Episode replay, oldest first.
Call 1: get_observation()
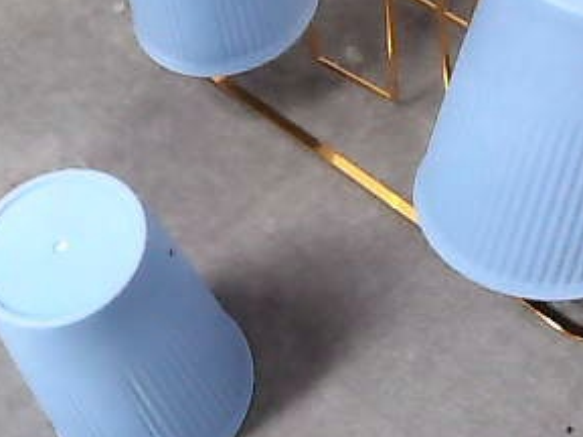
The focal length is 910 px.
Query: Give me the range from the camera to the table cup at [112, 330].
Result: 25.7 cm
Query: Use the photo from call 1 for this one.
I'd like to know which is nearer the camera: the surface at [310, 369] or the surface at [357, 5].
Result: The surface at [310, 369]
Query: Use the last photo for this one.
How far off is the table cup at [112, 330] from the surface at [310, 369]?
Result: 11.2 cm
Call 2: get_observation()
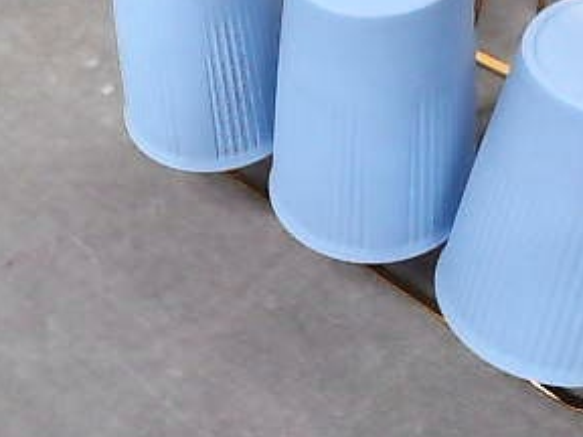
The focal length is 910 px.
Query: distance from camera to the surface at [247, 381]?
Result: 37.1 cm
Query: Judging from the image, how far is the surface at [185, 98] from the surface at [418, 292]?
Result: 12.7 cm
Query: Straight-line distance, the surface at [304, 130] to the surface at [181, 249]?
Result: 12.9 cm
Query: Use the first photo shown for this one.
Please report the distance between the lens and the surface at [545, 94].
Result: 23.5 cm
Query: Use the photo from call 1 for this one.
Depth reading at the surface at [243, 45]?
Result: 35.8 cm
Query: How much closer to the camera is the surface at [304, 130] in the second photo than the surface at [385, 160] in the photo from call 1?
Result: 9.3 cm
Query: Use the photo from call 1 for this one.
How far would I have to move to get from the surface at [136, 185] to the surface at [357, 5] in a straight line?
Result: 13.8 cm
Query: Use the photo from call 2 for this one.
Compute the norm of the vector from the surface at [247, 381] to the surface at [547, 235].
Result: 15.6 cm
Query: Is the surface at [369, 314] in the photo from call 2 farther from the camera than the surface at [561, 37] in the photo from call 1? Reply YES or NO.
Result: YES
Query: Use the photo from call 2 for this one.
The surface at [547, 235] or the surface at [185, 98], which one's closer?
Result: The surface at [547, 235]
